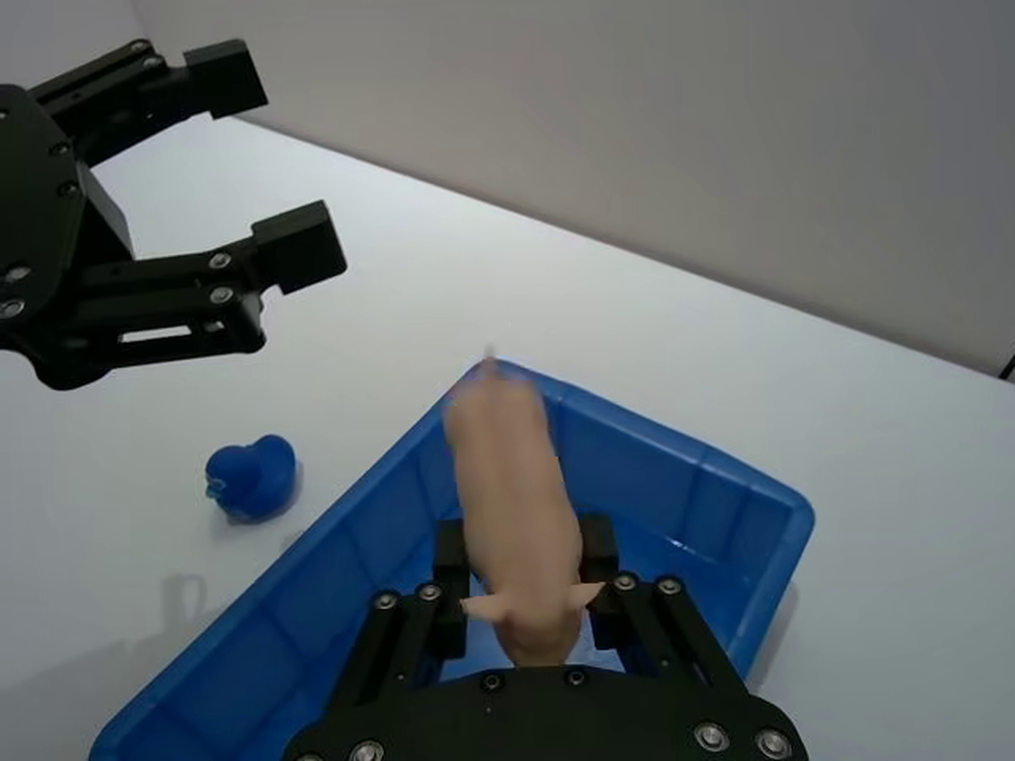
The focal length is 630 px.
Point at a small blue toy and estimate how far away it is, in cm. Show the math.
Pixel: (251, 479)
Endpoints: (206, 478), (295, 478)
Apparent size = 295 − 206 = 89 px
Real size ≈ 4.6 cm
Distance = focal length × real size ÷ apparent size = 630 × 4.6 ÷ 89 = 32.6 cm
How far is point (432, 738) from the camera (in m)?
0.10
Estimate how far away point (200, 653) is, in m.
0.24
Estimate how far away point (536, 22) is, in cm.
45.6
